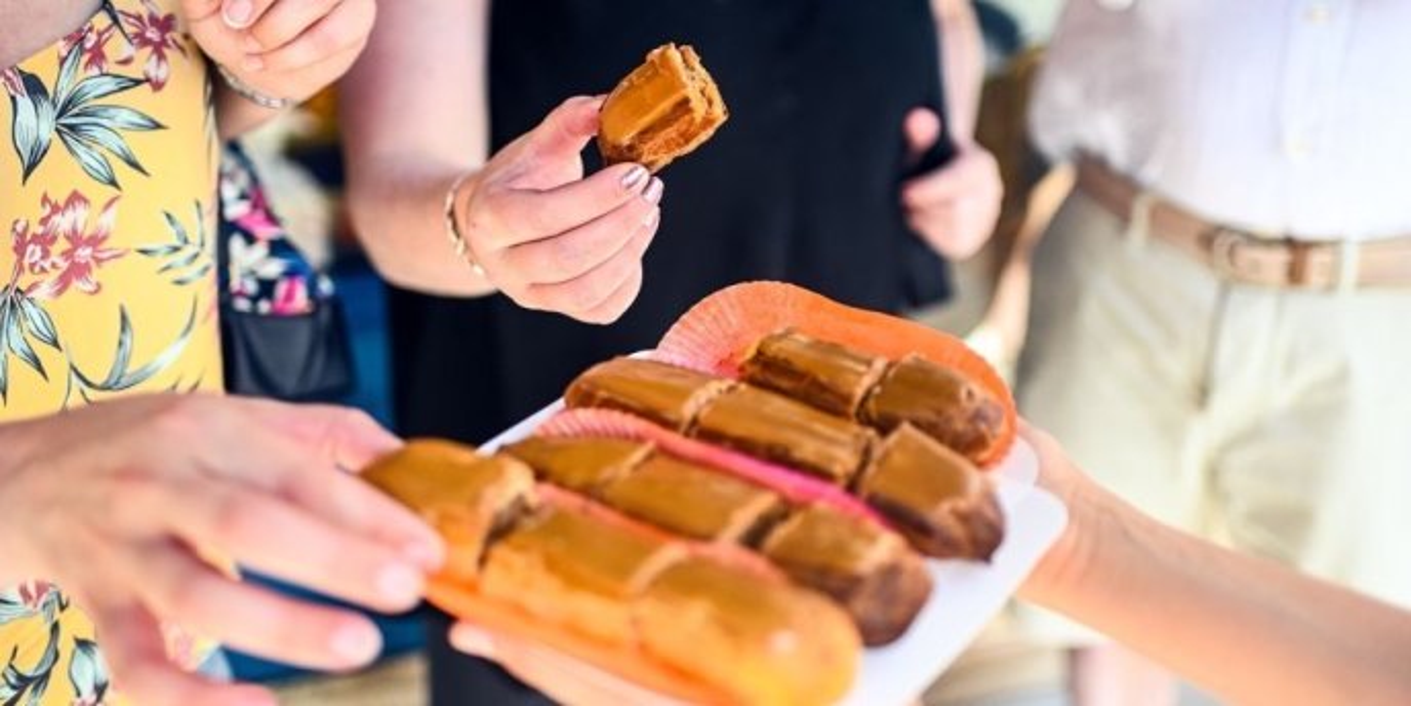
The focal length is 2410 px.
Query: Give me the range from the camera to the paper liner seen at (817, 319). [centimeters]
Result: 98 centimetres
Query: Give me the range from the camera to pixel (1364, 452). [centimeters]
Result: 144 centimetres
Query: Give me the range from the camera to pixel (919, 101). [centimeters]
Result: 133 centimetres
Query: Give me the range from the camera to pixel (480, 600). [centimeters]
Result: 80 centimetres
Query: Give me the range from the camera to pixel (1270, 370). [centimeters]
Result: 145 centimetres
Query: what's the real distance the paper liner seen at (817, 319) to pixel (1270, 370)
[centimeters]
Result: 56 centimetres
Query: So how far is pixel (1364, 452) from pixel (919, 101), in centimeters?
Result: 36 centimetres
